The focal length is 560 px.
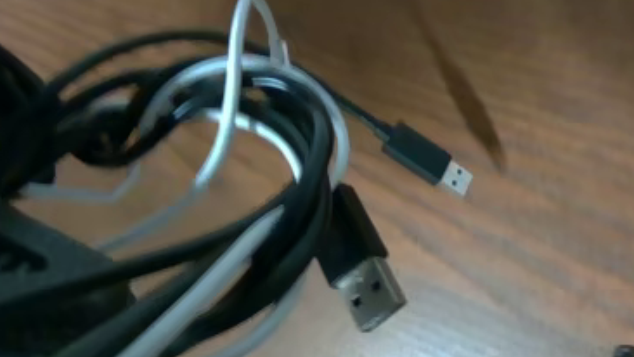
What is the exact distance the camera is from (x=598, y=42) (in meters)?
0.230

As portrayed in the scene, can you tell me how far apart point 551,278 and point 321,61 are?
0.522ft

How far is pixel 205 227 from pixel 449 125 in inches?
6.04

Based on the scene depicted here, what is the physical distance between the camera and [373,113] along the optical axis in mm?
282

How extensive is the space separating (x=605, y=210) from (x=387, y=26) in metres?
0.137

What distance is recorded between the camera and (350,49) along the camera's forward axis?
0.292 metres

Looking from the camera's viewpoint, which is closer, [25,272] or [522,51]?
[25,272]

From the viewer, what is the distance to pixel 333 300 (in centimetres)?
28.4

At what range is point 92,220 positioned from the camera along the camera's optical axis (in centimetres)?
37.8

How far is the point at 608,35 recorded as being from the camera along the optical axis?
0.748 feet

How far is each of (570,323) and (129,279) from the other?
185mm

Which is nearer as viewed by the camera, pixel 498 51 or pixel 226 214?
pixel 498 51

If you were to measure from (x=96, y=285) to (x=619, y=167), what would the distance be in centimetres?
20.1

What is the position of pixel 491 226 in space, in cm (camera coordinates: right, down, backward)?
(7.9, 2.1, -24.6)

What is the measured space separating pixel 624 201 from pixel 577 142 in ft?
0.103

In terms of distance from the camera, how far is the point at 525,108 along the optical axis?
24.3cm

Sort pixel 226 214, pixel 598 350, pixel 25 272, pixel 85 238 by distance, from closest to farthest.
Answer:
pixel 25 272 < pixel 598 350 < pixel 226 214 < pixel 85 238

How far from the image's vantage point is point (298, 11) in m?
0.311

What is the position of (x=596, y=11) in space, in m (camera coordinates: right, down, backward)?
(0.120, -0.072, -0.232)

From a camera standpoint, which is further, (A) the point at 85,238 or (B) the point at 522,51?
(A) the point at 85,238

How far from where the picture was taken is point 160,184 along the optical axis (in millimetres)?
351

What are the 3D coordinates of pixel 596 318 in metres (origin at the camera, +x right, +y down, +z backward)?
(0.117, 0.058, -0.219)

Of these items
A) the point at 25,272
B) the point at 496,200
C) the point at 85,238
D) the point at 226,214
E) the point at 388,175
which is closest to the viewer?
the point at 25,272
